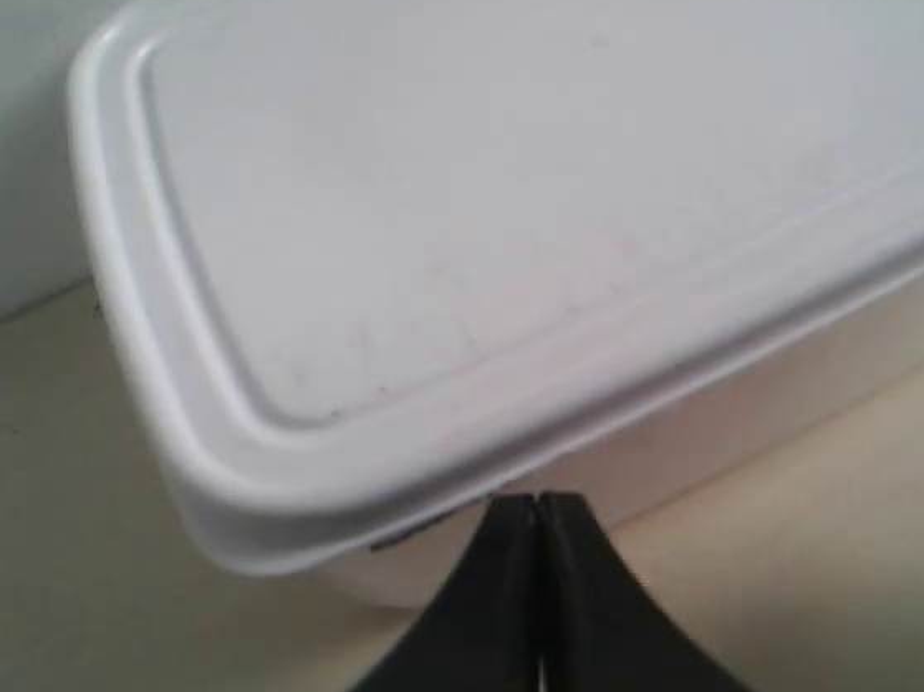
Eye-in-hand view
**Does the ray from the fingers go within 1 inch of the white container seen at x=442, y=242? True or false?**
False.

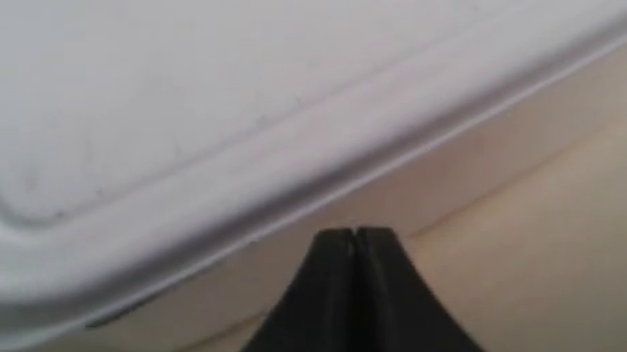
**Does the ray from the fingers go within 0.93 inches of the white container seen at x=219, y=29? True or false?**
False.

